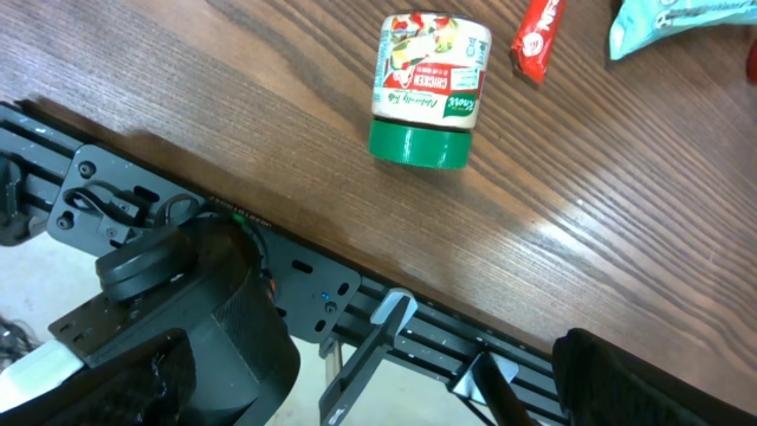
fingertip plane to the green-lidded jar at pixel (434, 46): 0.156 metres.
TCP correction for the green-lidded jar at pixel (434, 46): 0.031 metres right, 0.062 metres up.
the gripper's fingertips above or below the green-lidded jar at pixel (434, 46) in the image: Below.
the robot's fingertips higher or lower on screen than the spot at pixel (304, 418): Higher.
